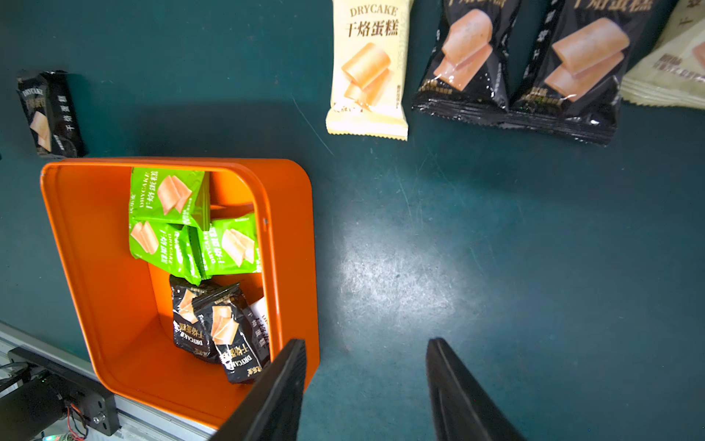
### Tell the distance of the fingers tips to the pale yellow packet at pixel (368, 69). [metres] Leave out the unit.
0.146

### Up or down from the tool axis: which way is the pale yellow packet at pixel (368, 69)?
up

